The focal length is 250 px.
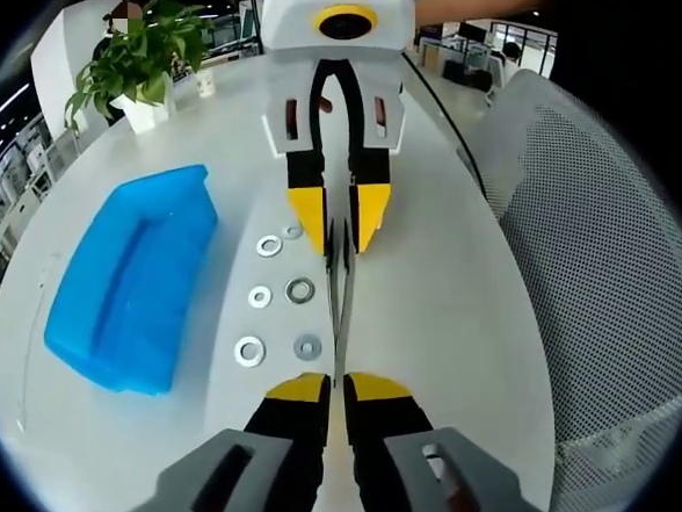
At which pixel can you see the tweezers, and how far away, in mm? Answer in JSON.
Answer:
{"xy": [346, 310], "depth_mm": 148}

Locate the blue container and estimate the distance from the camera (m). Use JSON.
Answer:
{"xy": [187, 298], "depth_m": 0.145}

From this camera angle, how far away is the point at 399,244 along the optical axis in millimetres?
179

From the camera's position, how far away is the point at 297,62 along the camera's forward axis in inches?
4.27

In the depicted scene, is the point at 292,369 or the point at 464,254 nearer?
the point at 292,369

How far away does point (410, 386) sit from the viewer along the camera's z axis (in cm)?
11.9

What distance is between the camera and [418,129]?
304 mm

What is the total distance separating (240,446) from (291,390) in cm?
3.8

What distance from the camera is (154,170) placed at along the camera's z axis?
266 mm

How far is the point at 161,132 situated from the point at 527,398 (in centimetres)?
66.5

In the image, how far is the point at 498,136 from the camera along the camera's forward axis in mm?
224

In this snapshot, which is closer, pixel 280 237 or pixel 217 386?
pixel 217 386

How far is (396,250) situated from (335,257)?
0.145 ft

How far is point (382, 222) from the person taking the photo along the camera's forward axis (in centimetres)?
19.1

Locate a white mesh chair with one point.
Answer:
[593, 251]

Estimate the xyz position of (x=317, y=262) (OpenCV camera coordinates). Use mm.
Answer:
(-16, 5, 169)

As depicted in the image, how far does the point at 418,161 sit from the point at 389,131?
0.440 ft

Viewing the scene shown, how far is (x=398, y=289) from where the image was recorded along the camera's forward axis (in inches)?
6.15

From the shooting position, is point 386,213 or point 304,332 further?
point 386,213

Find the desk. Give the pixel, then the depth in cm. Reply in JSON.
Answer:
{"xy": [425, 286], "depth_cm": 15.7}

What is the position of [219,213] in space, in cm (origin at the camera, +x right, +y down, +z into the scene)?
(-11.0, -4.0, 20.1)
